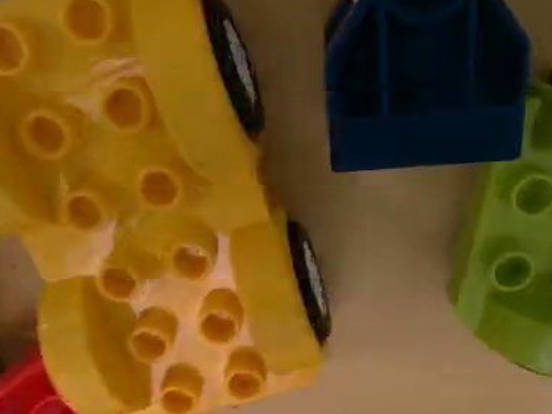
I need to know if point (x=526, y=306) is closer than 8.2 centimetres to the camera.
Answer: No
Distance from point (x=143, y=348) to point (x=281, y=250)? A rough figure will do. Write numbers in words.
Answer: Four centimetres
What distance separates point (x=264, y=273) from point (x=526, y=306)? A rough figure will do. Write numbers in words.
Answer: Six centimetres
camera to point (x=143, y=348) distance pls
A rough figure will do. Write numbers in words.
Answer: Thirteen centimetres
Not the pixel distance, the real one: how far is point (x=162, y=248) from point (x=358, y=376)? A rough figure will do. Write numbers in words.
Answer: Seven centimetres
